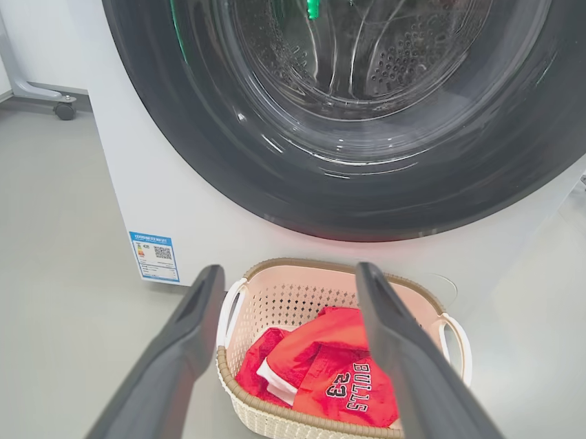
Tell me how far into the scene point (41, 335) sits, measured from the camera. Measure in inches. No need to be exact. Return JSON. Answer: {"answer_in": 17}
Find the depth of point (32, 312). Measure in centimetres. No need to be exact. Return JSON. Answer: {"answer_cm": 46}
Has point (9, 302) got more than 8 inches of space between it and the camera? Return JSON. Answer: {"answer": true}
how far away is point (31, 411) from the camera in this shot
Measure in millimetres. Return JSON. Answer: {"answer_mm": 366}
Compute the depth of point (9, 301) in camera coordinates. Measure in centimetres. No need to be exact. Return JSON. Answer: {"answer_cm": 46}
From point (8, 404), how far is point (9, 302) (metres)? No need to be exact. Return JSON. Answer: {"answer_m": 0.15}
